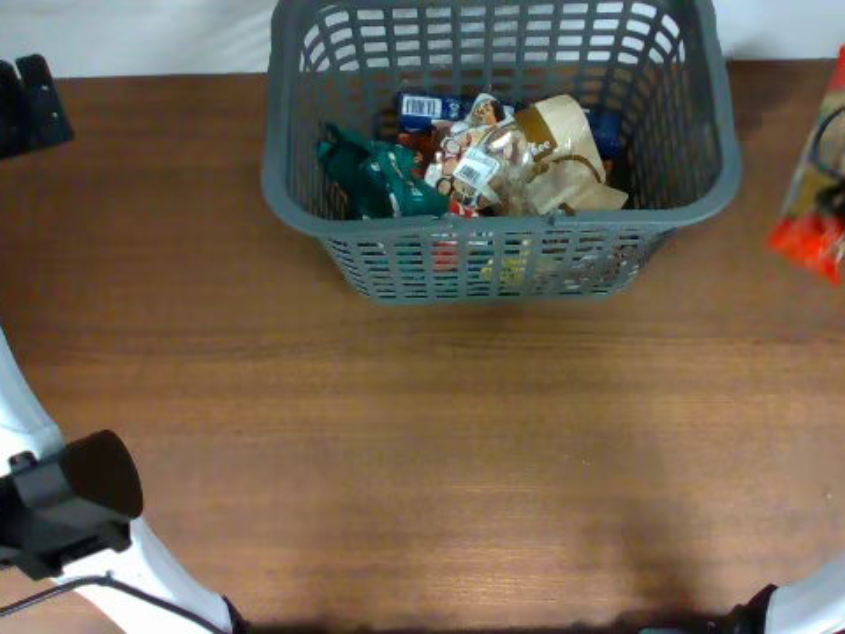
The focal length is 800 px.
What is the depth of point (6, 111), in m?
0.600
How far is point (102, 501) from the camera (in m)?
0.476
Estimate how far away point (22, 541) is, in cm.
49.6
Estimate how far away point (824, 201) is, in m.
0.818
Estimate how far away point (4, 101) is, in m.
0.598
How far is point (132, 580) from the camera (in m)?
0.565
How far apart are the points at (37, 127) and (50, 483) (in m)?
0.313
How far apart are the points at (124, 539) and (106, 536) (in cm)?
1.2
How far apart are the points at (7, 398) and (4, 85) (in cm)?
27.8
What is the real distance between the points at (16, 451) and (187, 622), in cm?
25.0
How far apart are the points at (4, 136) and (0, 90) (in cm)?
3.3
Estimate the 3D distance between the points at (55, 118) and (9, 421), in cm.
29.0
